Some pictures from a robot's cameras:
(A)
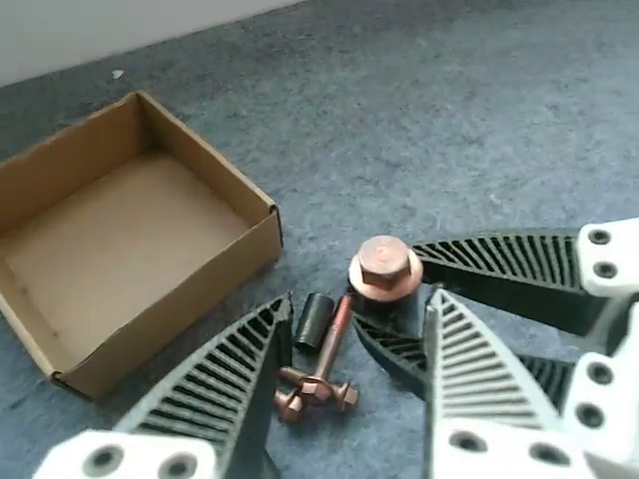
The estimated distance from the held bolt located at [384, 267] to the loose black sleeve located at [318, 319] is 15.8 centimetres.
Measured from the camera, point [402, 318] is 13.7 centimetres away.
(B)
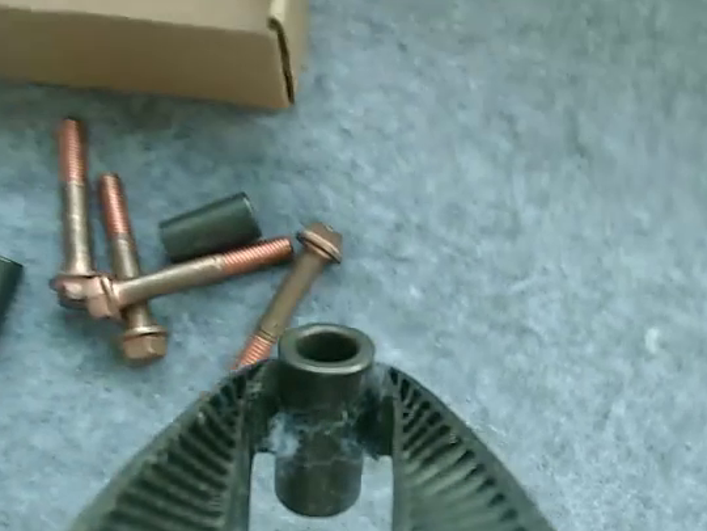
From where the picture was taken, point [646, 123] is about 24.8 centimetres away.
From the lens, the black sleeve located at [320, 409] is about 10.9 centimetres away.
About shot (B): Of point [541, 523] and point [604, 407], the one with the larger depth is point [604, 407].
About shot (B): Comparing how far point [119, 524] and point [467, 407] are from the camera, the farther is point [467, 407].
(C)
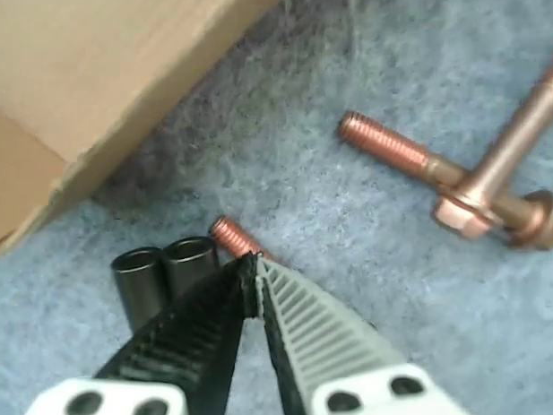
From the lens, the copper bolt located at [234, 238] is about 13.6 centimetres away.
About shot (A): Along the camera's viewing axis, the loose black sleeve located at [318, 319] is 27.4 centimetres out.
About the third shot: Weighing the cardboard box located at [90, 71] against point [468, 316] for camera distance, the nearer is the cardboard box located at [90, 71].
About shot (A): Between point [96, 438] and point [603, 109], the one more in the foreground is point [96, 438].
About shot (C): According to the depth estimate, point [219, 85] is 12.3 centimetres from the camera.
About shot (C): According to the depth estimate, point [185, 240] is 13.7 centimetres from the camera.
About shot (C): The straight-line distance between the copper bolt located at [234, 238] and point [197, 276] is 1.7 centimetres.
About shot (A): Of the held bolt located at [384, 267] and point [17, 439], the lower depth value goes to the held bolt located at [384, 267].
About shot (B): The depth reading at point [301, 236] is 21.9 centimetres.
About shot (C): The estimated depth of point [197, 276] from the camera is 13.0 centimetres.
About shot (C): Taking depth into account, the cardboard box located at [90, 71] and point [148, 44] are 2.0 centimetres apart.
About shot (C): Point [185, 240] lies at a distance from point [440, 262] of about 8.8 centimetres.
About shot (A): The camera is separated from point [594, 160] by 36.5 centimetres.
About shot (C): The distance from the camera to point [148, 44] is 11.8 centimetres.
